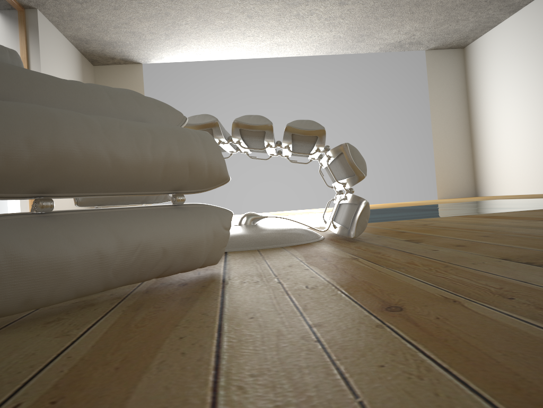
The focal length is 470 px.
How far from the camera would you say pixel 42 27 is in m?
5.26

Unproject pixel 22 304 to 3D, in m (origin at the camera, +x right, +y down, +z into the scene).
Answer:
(-0.32, 0.15, 0.60)

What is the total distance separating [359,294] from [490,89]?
7.34 m

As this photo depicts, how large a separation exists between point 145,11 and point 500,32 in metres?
4.90

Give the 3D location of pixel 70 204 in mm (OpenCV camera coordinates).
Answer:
(-2462, 176, 5751)

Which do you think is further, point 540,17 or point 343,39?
point 343,39

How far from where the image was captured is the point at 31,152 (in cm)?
61

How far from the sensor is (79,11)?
5294mm

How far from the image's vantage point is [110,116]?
0.88 metres

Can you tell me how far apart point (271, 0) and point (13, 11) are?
274 cm

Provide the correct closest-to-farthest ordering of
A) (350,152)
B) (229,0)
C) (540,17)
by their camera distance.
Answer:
(350,152), (229,0), (540,17)

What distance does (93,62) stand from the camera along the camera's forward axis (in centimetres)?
707

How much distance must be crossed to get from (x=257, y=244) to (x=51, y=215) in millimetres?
819

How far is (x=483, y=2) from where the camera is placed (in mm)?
5909

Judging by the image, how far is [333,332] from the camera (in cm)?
48

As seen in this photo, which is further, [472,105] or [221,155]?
[472,105]

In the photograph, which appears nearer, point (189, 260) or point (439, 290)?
point (439, 290)

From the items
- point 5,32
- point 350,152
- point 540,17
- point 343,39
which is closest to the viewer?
point 350,152

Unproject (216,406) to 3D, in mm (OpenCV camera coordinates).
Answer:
(-37, 147, 320)

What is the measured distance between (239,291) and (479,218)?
5.60ft

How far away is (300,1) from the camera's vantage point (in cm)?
548

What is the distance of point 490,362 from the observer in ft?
1.19

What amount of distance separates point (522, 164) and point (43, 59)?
618 cm
